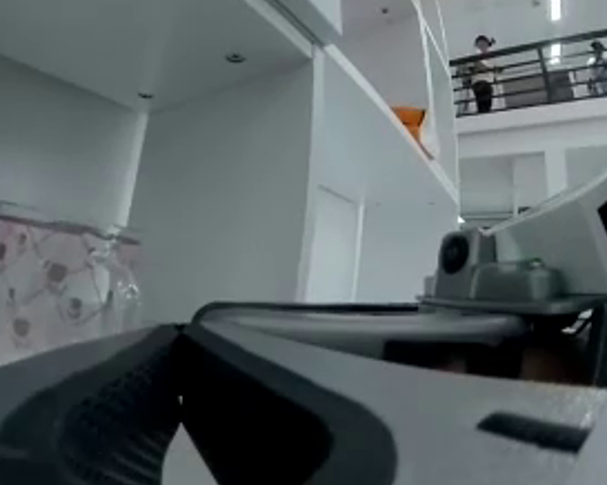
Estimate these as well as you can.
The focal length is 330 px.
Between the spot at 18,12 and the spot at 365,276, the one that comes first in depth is the spot at 18,12.
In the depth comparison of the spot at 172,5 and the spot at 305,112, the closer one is the spot at 172,5.
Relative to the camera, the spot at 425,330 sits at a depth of 9.9cm.
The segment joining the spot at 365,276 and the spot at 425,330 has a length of 88.2cm.
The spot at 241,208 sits 26.0cm from the camera.
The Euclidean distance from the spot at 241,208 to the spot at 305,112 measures 8.8cm.
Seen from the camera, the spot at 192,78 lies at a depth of 26.2cm.
